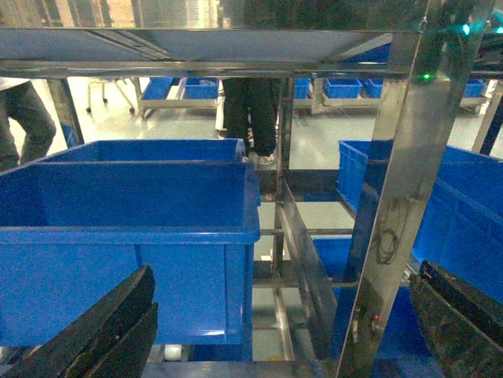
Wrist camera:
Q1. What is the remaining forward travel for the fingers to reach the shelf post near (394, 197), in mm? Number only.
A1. 126

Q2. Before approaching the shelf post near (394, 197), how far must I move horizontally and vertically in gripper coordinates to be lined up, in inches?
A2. 3.6 to the right / 1.9 down

